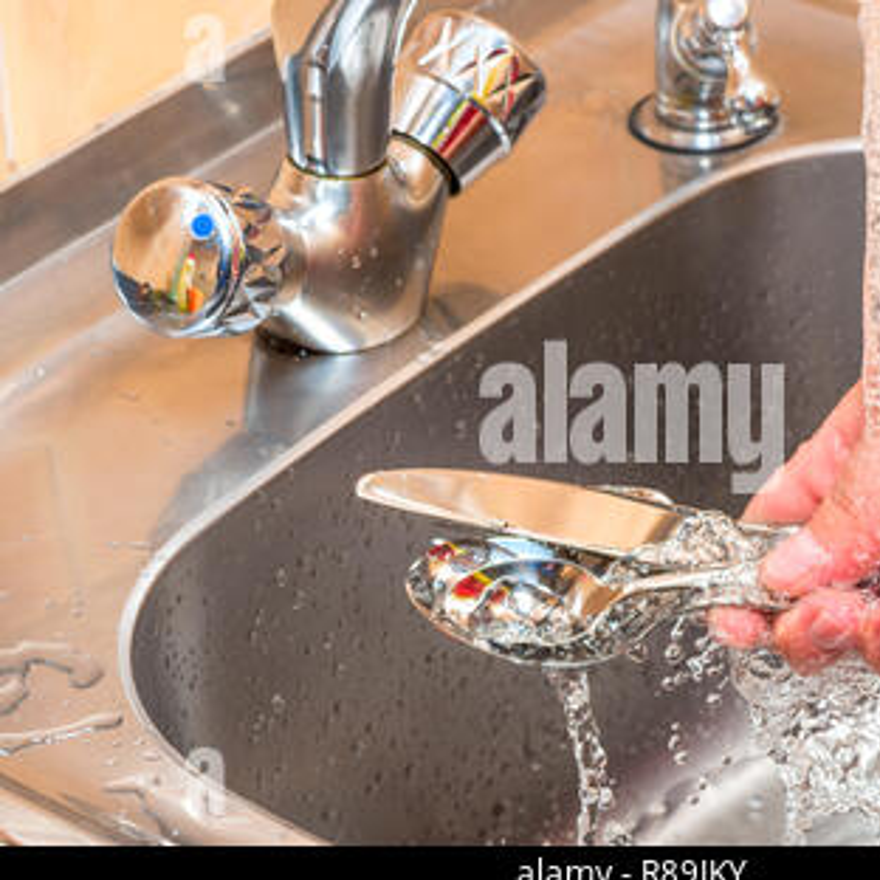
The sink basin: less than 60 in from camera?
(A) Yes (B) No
A
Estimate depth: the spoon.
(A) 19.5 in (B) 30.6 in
B
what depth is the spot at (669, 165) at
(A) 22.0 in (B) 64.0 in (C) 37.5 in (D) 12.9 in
C
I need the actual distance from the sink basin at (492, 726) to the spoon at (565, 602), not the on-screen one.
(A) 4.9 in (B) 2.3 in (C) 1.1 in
A
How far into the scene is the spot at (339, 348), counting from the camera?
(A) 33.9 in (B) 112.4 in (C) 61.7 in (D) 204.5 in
A
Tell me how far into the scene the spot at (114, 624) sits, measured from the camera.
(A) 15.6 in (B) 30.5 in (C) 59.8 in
B
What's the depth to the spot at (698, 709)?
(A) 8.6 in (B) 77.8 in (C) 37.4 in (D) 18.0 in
C
